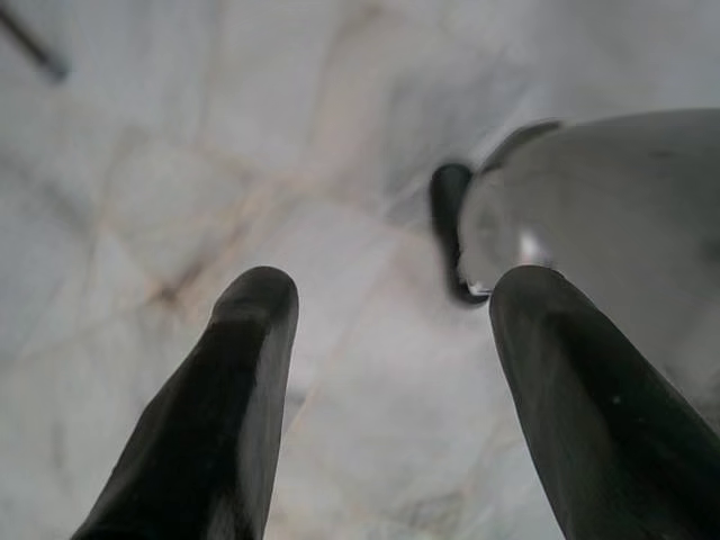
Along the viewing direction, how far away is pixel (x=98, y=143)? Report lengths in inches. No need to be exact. 23
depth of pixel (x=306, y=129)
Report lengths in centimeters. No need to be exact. 57
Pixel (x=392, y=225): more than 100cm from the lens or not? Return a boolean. false
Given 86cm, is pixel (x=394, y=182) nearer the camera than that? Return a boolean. true
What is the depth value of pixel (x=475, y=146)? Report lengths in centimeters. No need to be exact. 56
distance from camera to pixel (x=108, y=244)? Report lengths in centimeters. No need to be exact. 62
